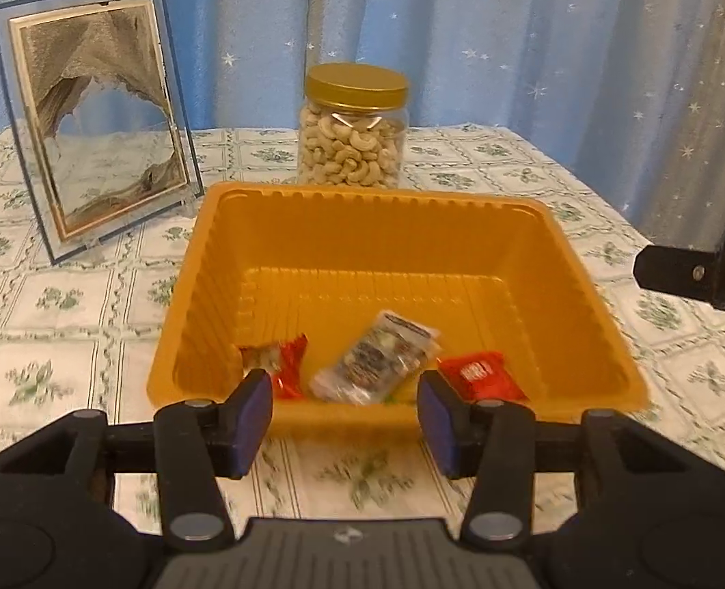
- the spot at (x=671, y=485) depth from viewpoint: 0.064 m
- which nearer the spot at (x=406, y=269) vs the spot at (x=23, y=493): the spot at (x=23, y=493)
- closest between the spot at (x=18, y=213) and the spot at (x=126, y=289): the spot at (x=126, y=289)
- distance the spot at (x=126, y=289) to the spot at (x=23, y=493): 0.342 m
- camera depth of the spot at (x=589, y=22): 0.766 m
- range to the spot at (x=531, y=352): 0.366 m
